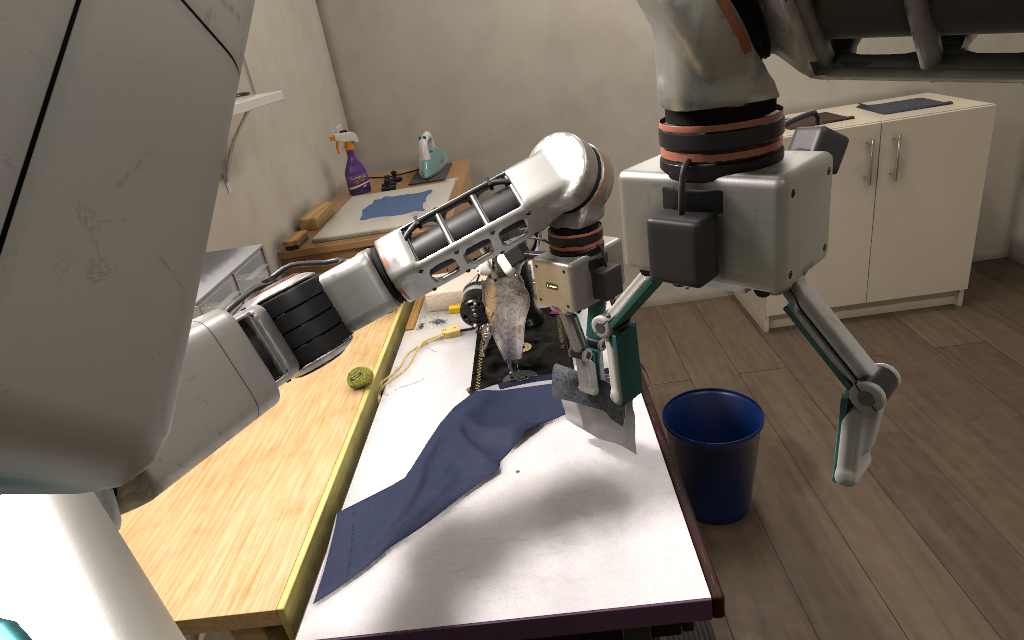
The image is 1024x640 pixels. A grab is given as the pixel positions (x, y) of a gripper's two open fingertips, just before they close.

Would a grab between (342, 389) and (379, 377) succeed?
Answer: Yes

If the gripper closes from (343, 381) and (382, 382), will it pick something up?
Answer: Yes

